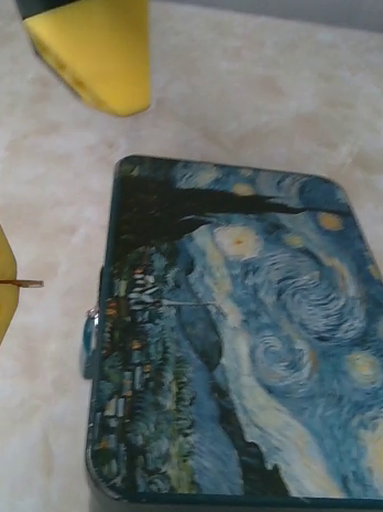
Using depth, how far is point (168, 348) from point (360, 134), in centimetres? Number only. 38.5
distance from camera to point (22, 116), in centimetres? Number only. 37.3
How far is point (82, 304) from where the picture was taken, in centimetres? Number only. 25.5
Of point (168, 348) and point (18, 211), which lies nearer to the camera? point (168, 348)
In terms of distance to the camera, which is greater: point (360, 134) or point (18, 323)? point (360, 134)
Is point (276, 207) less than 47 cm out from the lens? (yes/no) yes
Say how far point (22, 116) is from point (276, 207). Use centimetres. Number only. 25.7
